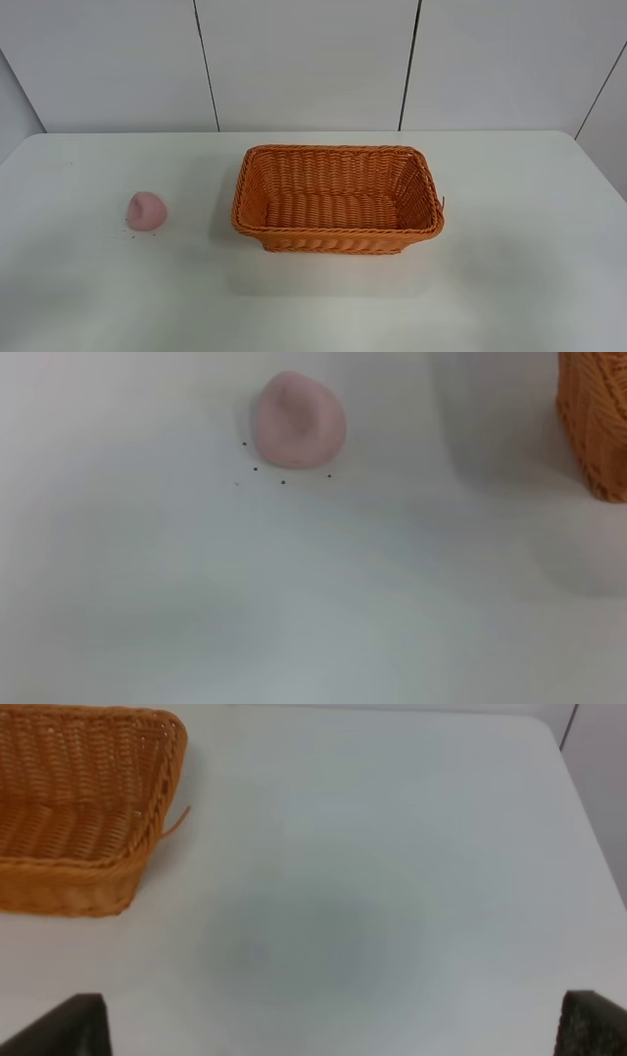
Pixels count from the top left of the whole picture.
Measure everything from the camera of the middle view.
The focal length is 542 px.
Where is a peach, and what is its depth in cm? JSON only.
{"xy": [298, 419], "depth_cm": 45.7}
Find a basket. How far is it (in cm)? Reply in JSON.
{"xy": [609, 424], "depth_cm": 38.0}
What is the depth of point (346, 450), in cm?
47.4
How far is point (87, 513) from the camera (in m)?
0.436
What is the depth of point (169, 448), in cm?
47.0
